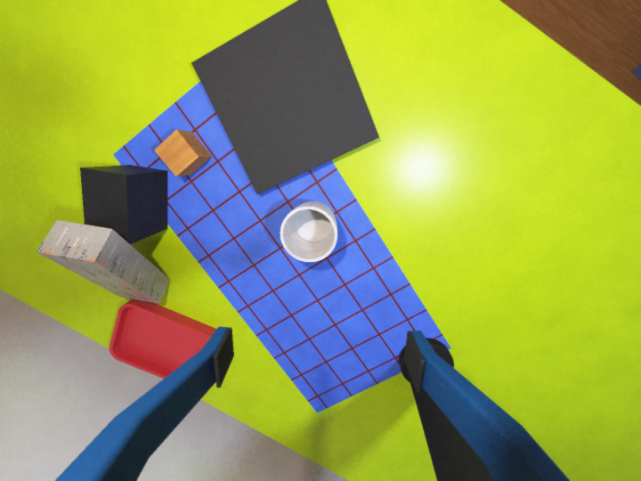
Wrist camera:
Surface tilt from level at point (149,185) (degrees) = 90
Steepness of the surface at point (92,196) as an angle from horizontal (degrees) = 0
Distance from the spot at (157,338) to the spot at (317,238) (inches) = 14.2
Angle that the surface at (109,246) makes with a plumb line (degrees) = 0
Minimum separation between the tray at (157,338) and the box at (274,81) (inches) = 10.5
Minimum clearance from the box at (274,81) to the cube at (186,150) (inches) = 1.7
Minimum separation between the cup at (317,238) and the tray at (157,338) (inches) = 9.2
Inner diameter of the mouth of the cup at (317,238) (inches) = 2.8
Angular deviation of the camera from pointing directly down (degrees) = 16
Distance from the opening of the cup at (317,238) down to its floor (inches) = 3.0
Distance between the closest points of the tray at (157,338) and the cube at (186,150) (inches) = 9.8
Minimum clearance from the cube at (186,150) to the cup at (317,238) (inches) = 5.9
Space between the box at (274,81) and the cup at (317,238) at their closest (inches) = 1.6
